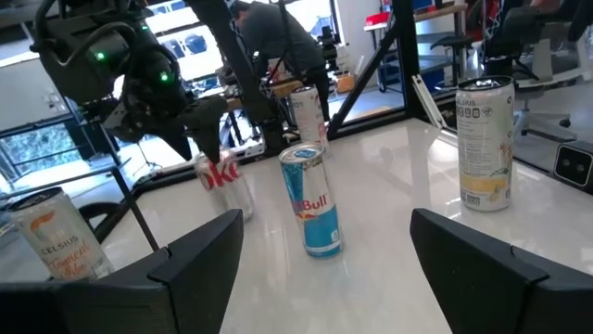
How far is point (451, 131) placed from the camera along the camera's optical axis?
0.64 m

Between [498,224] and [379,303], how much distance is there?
177 millimetres

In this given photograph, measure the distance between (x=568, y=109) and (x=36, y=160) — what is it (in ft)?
18.15

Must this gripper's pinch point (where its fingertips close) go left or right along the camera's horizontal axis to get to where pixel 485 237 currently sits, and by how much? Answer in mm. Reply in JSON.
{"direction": "right", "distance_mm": 40}

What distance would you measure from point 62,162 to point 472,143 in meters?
4.51

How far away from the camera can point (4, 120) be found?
10.976 ft

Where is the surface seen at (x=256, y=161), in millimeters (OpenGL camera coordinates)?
(-110, 20, -762)

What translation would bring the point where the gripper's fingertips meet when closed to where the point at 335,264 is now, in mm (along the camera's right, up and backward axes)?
(34, -97, -256)

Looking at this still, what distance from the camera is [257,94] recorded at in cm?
64.4

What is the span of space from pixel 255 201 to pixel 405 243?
291 mm

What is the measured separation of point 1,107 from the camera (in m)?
3.31

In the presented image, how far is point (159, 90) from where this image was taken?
36.3cm

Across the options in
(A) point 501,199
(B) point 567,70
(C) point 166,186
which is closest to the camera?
(A) point 501,199

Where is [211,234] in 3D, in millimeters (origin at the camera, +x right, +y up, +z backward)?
(-24, -18, -83)

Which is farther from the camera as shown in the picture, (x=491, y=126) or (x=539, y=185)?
(x=539, y=185)

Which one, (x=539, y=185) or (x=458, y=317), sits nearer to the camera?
(x=458, y=317)

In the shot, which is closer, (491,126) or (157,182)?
(491,126)

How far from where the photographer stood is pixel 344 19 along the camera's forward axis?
13.135 ft

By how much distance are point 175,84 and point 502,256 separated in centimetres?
39.2

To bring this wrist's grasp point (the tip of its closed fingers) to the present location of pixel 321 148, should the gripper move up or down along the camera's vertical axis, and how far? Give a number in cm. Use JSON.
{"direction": "up", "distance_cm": 4.3}

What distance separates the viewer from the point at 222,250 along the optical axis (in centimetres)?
8.6

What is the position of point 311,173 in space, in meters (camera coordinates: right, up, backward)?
(0.013, -0.004, -0.324)

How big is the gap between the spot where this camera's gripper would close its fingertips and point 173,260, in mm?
57

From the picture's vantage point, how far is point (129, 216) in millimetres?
645

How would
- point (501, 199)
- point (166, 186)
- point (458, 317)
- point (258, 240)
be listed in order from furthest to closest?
point (166, 186) > point (258, 240) > point (501, 199) > point (458, 317)

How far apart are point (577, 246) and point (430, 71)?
12.544ft

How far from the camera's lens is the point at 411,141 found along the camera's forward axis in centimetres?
64.2
